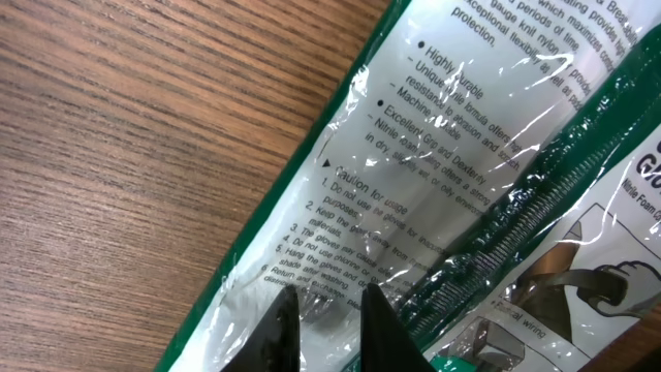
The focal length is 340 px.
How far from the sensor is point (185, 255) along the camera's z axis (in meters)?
0.097

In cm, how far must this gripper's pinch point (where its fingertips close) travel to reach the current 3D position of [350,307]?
1.3

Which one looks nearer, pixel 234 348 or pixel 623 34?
pixel 623 34

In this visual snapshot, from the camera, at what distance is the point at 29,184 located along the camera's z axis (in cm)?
8.5

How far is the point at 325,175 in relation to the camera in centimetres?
9.0

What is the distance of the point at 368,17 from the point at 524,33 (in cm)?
3.8

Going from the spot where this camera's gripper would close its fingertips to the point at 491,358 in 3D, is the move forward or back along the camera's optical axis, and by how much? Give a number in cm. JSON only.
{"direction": "forward", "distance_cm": 1.8}

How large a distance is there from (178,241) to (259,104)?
46mm

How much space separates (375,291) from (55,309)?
94 millimetres

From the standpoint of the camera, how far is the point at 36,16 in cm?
7.3

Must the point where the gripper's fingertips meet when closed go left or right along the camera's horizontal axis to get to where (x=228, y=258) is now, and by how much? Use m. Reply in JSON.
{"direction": "left", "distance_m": 0.029}

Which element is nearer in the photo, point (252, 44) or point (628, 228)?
point (252, 44)

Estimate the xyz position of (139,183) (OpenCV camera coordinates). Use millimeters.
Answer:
(-51, -1, 88)

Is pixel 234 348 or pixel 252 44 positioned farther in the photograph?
pixel 234 348

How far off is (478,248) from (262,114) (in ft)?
0.240

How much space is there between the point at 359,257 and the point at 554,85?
69 millimetres

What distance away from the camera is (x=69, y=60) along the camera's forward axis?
3.01 inches

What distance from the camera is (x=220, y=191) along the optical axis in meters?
0.092

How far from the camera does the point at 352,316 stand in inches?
4.18

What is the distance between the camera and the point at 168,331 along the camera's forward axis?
0.106 metres

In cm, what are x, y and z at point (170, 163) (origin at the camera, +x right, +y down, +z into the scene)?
(-4.2, -0.6, 8.8)

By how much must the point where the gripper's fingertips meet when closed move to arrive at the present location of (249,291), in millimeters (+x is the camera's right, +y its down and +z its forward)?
(-24, -2, 6)

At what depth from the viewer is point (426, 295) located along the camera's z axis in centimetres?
10.4

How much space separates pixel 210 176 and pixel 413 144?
0.055 meters

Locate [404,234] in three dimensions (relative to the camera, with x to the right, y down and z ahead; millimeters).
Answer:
(21, 14, 97)
